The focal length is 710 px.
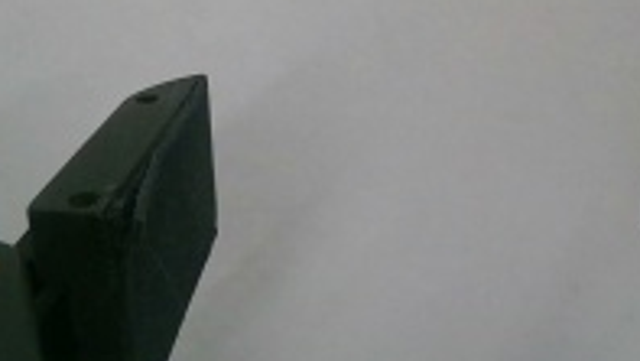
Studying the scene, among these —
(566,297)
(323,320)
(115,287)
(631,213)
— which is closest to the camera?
(115,287)

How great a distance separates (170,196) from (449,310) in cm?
10.5

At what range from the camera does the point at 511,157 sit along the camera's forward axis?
201 mm

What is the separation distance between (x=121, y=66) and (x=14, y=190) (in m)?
0.04

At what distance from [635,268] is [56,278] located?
0.565 feet

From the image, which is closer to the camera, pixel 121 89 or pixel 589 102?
pixel 121 89

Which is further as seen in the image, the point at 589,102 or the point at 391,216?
the point at 589,102

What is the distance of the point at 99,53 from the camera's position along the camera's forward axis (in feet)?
0.57

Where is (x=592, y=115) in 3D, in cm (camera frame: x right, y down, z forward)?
(8.7, -2.1, 22.0)

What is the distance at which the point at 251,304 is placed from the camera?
160mm

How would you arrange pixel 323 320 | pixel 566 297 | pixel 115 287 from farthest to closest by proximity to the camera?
1. pixel 566 297
2. pixel 323 320
3. pixel 115 287

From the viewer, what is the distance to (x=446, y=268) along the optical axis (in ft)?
0.59

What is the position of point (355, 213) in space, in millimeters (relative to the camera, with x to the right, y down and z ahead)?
(9, 8, 178)

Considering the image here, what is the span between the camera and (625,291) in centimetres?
19.5

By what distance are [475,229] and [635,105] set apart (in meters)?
0.09

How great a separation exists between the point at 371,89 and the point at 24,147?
9.0 centimetres

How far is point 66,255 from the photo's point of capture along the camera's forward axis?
7.2 centimetres

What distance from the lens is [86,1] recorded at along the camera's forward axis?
17.8 centimetres

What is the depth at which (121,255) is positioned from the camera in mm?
73

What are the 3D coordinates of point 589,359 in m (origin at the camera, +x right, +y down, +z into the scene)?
(0.069, 0.046, 0.182)

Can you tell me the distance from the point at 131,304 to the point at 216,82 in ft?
0.37

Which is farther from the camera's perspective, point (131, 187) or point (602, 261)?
point (602, 261)

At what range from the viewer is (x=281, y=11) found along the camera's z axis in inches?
7.74
